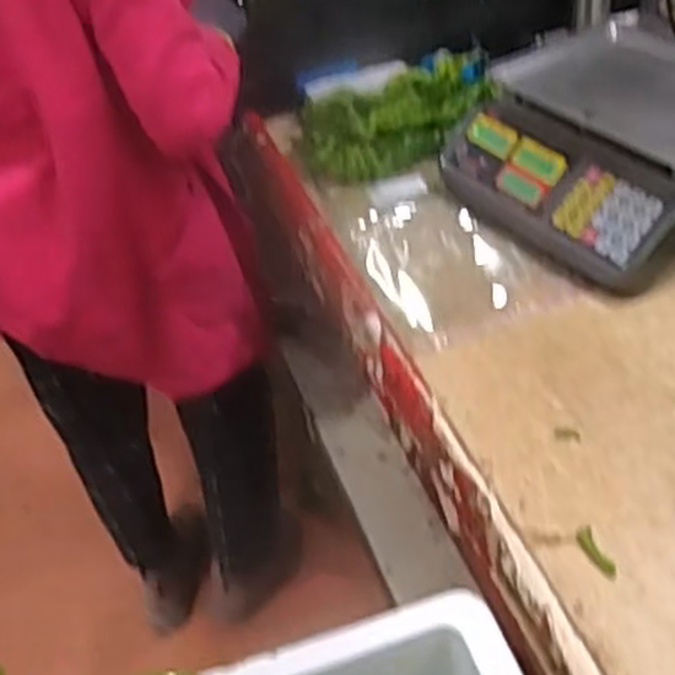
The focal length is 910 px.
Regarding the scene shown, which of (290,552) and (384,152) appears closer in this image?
(384,152)

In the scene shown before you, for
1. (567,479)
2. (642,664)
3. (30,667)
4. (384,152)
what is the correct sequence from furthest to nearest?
(30,667) → (384,152) → (567,479) → (642,664)

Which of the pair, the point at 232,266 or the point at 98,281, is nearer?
the point at 98,281

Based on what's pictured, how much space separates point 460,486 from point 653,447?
7.34 inches

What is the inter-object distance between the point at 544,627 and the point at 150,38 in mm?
702

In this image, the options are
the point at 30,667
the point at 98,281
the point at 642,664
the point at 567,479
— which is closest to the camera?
the point at 642,664

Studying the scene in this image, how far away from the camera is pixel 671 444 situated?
834 millimetres

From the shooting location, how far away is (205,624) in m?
1.81

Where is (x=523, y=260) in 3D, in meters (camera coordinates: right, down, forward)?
(0.217, -0.090, 1.066)

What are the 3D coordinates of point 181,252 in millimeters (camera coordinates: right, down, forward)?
(-200, -110, 1163)

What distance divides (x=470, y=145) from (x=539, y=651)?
669 millimetres

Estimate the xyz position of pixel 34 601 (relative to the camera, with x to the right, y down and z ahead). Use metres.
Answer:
(-0.618, 0.535, 1.930)

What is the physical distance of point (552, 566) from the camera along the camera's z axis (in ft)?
2.43

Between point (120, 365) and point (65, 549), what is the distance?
96.4 cm

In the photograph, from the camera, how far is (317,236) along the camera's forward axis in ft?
3.58

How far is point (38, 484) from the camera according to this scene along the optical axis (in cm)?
210.5

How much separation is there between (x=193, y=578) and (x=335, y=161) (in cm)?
99.0

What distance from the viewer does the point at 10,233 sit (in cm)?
105.4

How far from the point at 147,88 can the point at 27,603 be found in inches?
51.53

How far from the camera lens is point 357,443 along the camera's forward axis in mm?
1402

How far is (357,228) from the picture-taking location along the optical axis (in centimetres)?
116.2

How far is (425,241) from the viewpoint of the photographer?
1131 millimetres

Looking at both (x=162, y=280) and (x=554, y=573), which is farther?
(x=162, y=280)
